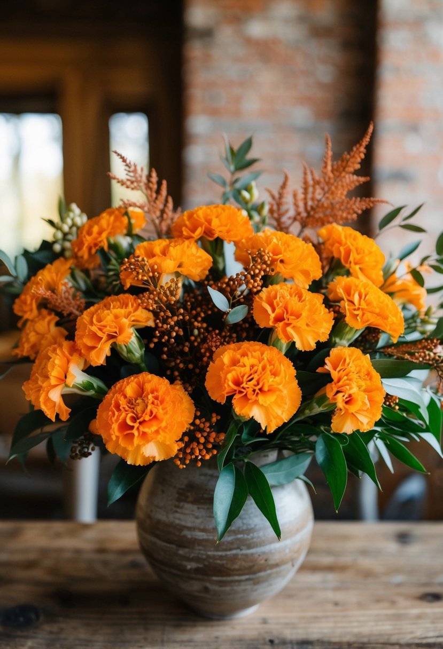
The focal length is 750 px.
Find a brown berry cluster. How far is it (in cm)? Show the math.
Position in the image: (199, 441)
Edge pixels: (180, 468), (216, 414)
Apparent size = √((216 - 180)² + (468 - 414)²) = 65 px
Physical size ≈ 5.6 cm
Depth = focal length · physical size / apparent size = 750 · 5.6 / 65 = 64.6 cm
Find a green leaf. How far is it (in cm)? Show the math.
Position in the image: (228, 498)
Edge pixels: (219, 540), (233, 465)
Apparent size = √((233 - 219)² + (540 - 465)²) = 76 px
Physical size ≈ 6.7 cm
Depth = focal length · physical size / apparent size = 750 · 6.7 / 76 = 66.1 cm
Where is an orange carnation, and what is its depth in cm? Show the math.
Position in the image: (144, 418)
Edge pixels: (102, 436), (189, 398)
Apparent size = √((189 - 102)² + (436 - 398)²) = 95 px
Physical size ≈ 7.8 cm
Depth = focal length · physical size / apparent size = 750 · 7.8 / 95 = 61.6 cm
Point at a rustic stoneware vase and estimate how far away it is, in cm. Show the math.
Position in the image: (226, 559)
Edge pixels: (136, 513), (297, 567)
Apparent size = √((297 - 136)² + (567 - 513)²) = 170 px
Physical size ≈ 16.6 cm
Depth = focal length · physical size / apparent size = 750 · 16.6 / 170 = 73.2 cm
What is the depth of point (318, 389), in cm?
67.1
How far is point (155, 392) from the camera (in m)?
0.63
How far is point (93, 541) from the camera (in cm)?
97.7
